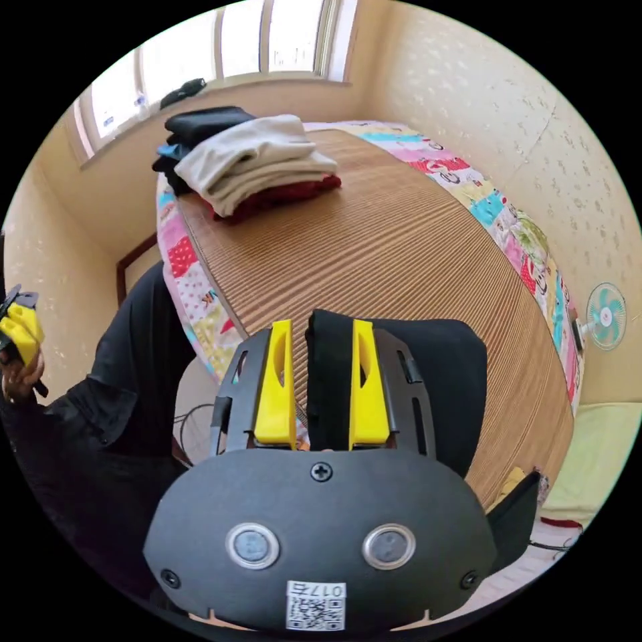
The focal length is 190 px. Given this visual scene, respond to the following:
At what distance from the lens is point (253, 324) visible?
0.778 feet

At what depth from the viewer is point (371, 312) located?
25.9 centimetres

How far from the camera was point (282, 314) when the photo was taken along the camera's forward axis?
0.804 ft

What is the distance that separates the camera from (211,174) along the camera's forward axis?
0.685 feet

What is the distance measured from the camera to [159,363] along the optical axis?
0.250 metres

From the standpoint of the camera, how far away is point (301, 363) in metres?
0.237

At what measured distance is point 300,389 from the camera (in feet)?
0.741

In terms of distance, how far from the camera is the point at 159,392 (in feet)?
0.789

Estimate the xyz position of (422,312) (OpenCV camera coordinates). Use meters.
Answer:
(0.161, -0.023, 0.270)

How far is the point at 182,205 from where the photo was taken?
0.314 m

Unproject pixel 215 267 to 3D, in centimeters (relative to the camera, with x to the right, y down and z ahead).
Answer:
(-17.0, -9.6, 26.3)

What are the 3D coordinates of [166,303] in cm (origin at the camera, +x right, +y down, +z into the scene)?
(-29.1, -4.4, 27.9)
